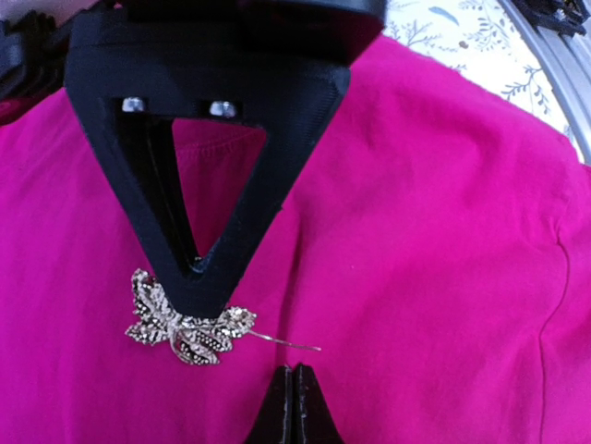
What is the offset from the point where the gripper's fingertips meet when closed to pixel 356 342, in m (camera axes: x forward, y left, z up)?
(0.004, -0.021, 0.011)

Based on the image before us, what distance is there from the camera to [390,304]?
101mm

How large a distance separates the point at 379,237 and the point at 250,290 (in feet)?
0.160

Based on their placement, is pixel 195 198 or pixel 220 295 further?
pixel 195 198

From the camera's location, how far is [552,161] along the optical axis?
109mm

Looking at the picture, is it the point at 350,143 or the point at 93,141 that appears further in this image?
the point at 350,143

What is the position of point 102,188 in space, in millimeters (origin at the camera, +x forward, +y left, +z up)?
(132, 91, 14)

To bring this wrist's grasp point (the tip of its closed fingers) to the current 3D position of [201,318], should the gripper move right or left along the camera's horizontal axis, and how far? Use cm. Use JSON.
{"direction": "left", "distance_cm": 2.9}

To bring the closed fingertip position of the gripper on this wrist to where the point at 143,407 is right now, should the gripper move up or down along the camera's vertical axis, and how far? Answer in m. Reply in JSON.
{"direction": "down", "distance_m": 0.018}

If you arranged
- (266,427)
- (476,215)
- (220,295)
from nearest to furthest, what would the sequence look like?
(266,427) < (220,295) < (476,215)

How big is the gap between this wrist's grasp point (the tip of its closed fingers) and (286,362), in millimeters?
6

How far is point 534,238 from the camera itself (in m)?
0.104

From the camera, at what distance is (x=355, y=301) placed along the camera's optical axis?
10.2 cm

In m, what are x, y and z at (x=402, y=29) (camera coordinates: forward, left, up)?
(0.166, -0.069, 0.118)

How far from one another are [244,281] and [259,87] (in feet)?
0.236

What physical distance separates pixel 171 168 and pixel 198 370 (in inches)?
2.71

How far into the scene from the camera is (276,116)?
0.060m

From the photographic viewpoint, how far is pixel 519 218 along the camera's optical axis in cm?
10.8

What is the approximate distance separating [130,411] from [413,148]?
152 millimetres

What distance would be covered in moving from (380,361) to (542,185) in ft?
0.338

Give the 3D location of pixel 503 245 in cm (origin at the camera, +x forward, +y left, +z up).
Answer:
(10.4, -8.3, -1.1)

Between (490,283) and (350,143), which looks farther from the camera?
(350,143)

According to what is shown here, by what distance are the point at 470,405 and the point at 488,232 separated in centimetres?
6.5

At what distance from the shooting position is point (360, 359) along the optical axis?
95 mm

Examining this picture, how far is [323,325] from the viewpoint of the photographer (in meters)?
0.100

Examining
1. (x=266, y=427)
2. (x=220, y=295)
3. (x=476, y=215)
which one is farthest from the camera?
(x=476, y=215)

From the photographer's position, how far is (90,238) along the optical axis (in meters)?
0.123
